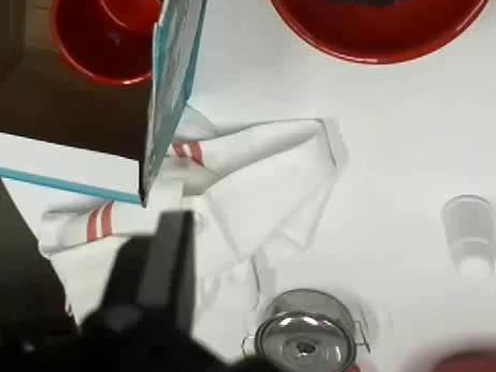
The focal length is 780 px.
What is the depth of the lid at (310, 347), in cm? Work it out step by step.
Real size ~ 9.1 cm
Opposite edges: (270, 319), (344, 371)
Size in pixels = sqrt((344 - 270)**2 + (371 - 319)**2) = 90 px
Distance from the camera = focal length * real size / size in pixels = 780 * 9.1 / 90 = 78.9 cm
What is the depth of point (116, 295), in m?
0.126
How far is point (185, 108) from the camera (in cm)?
68.9
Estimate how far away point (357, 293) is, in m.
0.784
